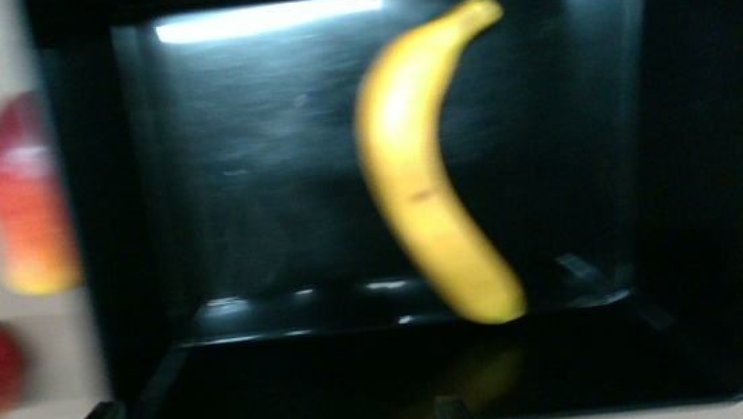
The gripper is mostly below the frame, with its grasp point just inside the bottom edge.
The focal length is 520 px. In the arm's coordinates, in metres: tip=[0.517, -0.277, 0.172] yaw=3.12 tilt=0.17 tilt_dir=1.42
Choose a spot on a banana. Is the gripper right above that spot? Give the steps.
Banana: at (432, 191)
Where the gripper would land: (305, 239)
Error right in the image ≈ 0.072 m
Error up in the image ≈ 0.039 m
Image right, in the arm's axes = (cos(yaw), sin(yaw)) = (cos(3.12), sin(3.12)) = (-1.000, 0.022)
Image up, in the arm's axes = (-sin(yaw), cos(yaw)) = (-0.022, -1.000)
Move = error right × image right + error up × image up = 0.072 × (-1.000, 0.022) + 0.039 × (-0.022, -1.000) = (-0.073, -0.037) m
Goal = tip + move = (0.517, -0.277) + (-0.073, -0.037) = (0.444, -0.314) m
Length of the move = √((-0.073)² + (-0.037)²) = 0.082 m
Lined up (within 0.02 m)? 0.082 ≥ 0.02, so no
